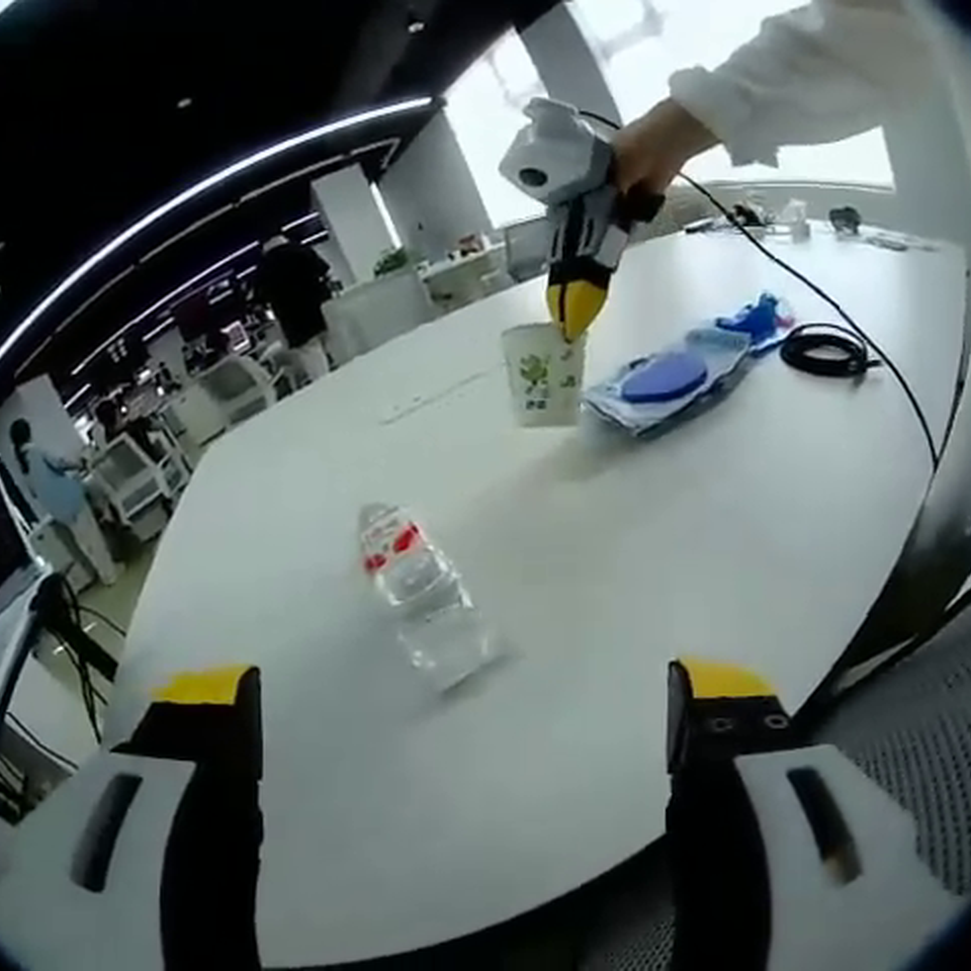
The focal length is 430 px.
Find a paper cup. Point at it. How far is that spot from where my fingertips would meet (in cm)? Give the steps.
Where the fingertips would meet: pixel (456, 645), depth ≈ 12.4 cm
Paper cup: pixel (543, 365), depth ≈ 32.1 cm
Ahead = object depth − fingertip depth = 32.1 − 12.4 = 19.7 cm
Right of the fingertips ≈ 6.4 cm
Down from the fingertips ≈ -14.1 cm
Distance = √(ahead² + right² + down²) = √(19.7² + 6.4² + (-14.1)²) = 25.1 cm
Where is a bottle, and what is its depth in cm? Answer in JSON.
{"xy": [444, 636], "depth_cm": 22.2}
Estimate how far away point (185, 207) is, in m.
3.363
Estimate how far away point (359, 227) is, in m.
5.186
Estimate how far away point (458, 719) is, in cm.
20.8
